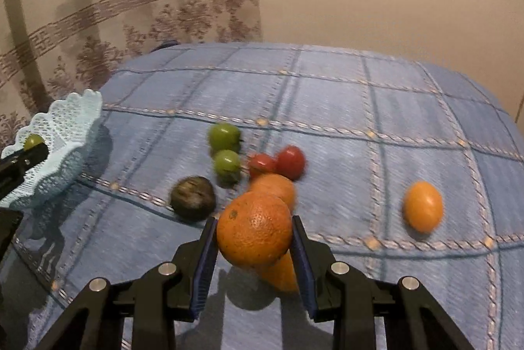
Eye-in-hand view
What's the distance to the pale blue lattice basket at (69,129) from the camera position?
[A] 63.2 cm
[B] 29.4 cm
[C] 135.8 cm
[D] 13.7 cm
B

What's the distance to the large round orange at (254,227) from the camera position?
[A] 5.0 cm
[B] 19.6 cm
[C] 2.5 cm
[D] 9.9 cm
D

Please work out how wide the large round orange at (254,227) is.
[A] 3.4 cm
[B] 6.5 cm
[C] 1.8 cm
A

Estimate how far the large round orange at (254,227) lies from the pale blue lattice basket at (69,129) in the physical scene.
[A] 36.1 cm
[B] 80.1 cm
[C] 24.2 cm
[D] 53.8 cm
A

